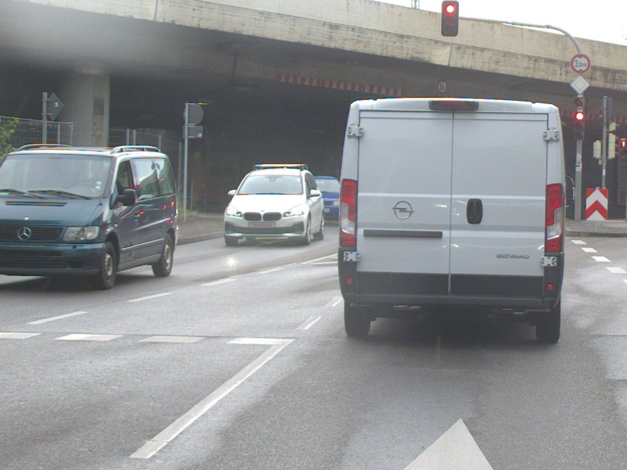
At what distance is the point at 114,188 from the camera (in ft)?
76.8

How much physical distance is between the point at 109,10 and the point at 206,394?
121 ft

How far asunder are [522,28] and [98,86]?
16220 mm

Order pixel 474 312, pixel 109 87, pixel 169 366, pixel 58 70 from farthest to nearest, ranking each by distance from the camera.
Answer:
pixel 58 70 > pixel 109 87 > pixel 474 312 > pixel 169 366

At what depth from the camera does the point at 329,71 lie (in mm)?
57184

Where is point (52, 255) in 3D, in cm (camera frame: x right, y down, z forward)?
(-333, 26, 2191)

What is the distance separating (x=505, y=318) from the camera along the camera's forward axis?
15.8 meters

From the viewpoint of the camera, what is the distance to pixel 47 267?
2191 centimetres

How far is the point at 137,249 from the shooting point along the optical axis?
22.6m

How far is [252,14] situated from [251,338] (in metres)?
35.9

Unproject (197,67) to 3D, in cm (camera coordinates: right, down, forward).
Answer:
(-363, -520, 5345)

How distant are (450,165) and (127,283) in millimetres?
8338

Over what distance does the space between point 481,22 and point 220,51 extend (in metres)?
9.91

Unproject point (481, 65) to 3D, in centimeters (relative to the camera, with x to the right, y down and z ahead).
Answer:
(577, -579, 5863)

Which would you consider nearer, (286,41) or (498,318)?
(498,318)

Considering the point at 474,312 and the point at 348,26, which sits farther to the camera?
the point at 348,26

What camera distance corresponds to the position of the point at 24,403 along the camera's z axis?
38.6 ft

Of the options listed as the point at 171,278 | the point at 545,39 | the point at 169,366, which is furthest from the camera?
the point at 545,39

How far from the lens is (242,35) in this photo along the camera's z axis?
52.8m

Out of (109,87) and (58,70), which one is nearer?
(109,87)

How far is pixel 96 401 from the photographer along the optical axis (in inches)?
464

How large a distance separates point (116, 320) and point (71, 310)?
1317 mm

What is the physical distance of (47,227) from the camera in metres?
21.9
